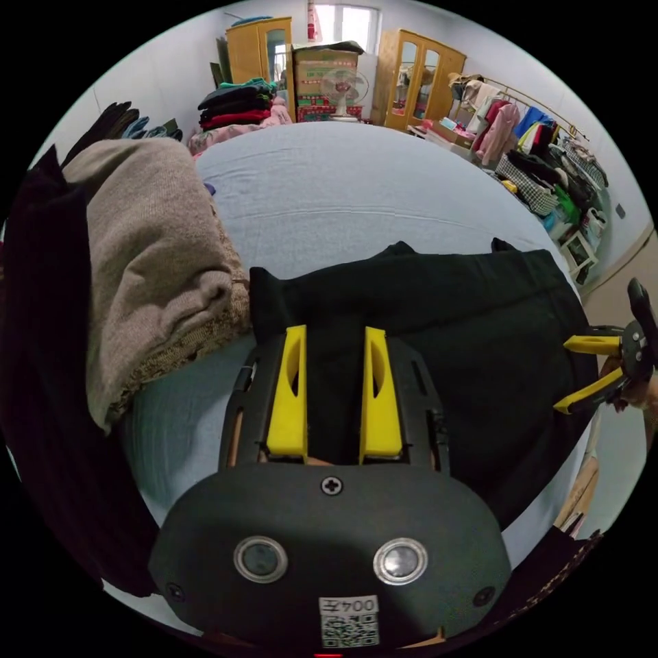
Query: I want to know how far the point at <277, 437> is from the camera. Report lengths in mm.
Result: 64
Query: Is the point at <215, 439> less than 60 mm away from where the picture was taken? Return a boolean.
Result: False
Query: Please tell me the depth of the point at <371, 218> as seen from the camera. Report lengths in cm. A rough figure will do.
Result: 23
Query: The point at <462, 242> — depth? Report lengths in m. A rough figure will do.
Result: 0.23
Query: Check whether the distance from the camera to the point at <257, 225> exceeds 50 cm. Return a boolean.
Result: False
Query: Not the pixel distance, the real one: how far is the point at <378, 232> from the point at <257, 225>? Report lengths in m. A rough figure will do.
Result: 0.16
